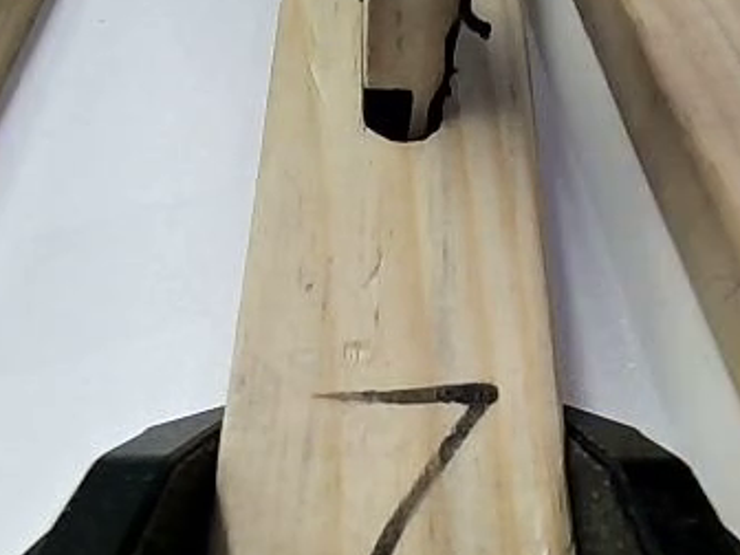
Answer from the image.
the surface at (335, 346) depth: 0.087 m
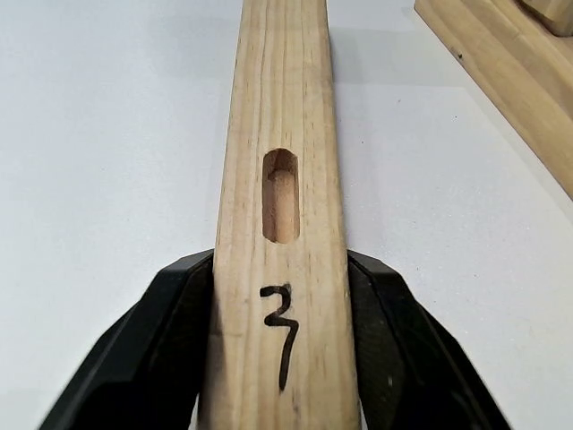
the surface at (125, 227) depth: 0.110 m
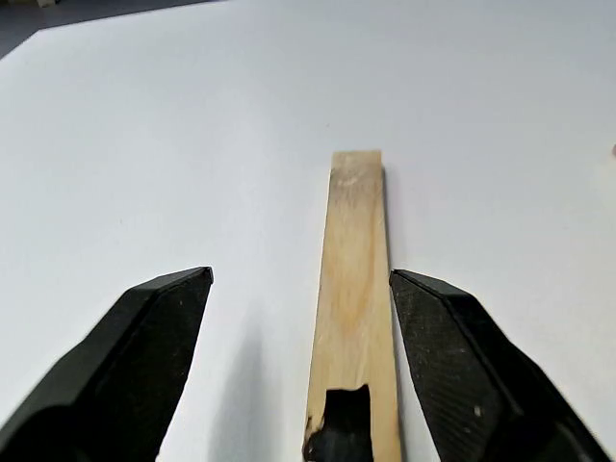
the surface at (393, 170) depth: 0.161 m
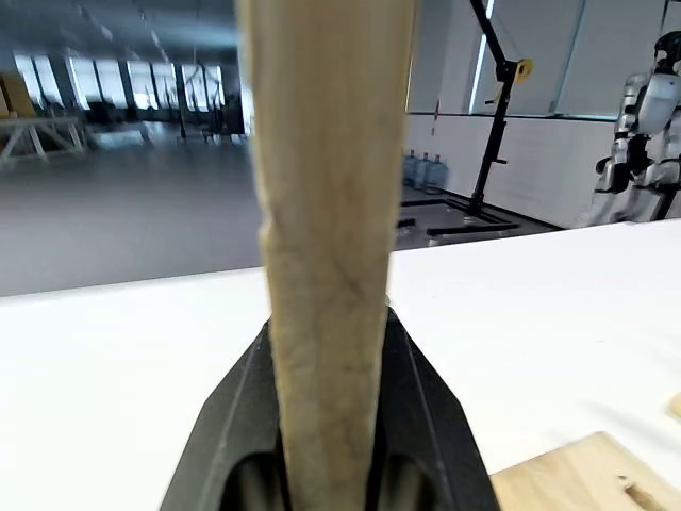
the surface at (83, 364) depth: 0.297 m
